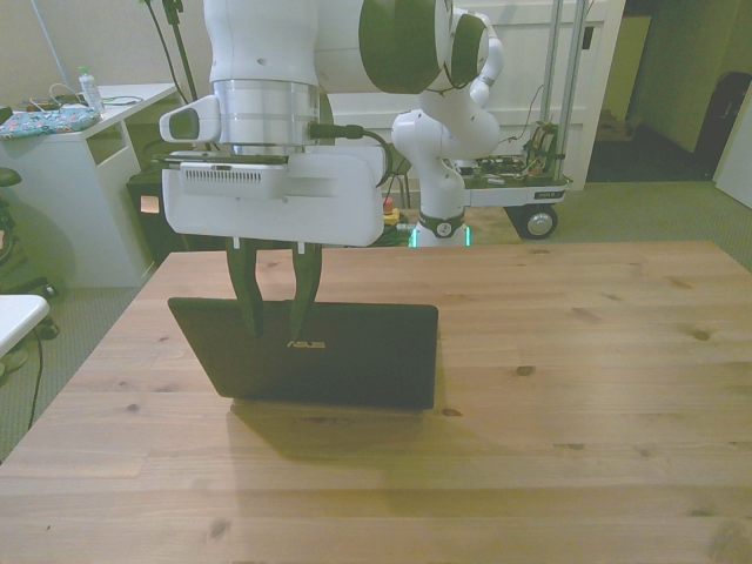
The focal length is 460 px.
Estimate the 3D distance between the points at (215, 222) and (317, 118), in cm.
12.7
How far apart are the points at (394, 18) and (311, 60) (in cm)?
7.2
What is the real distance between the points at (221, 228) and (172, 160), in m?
0.07
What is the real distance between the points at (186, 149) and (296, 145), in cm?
9.5
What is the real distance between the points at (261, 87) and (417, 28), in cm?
13.4
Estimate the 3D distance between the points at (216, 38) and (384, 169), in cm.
15.6
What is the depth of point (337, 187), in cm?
36.7
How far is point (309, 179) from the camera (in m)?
0.37
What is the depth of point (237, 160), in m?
0.37
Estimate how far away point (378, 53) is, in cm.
37.8
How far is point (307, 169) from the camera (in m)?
0.37
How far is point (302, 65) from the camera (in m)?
0.35
